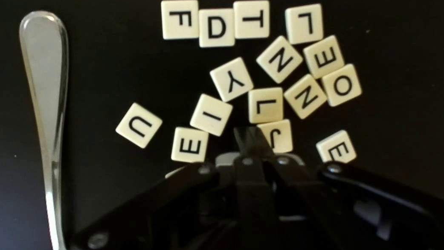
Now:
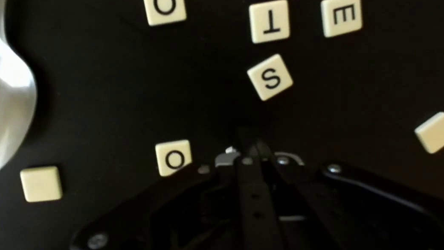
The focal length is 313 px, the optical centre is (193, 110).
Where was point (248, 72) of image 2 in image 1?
hidden
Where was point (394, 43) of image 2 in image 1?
[390, 158]
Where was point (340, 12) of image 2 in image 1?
[335, 149]
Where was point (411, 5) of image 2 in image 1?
[395, 125]
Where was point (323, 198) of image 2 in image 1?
on the gripper
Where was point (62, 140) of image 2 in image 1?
out of view
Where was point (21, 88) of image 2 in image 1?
out of view
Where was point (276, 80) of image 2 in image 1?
hidden
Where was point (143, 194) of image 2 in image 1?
on the gripper
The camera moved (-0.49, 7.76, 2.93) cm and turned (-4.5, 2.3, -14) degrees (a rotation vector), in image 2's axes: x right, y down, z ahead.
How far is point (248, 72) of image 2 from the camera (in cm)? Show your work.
Same point in image 1: hidden, so can't triangulate
Depth ≈ 16.7 cm
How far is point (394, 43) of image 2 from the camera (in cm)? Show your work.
Same point in image 1: (390, 158)
Lens distortion: small
Corrected for the turn = (390, 158) rotated by (4.5, -2.3, 14) degrees = (357, 175)
Disparity in y = 175 - 43 = 132 px
Pixels from centre = 175 - 110 = 65 px
Depth = (focal length × move down - pixels from centre × move ahead) / disparity = (313 × 7.76 - 65 × 2.93) / 132 = (2428.88 - 190.45) / 132 = 2238.43 / 132 = 17.0 cm
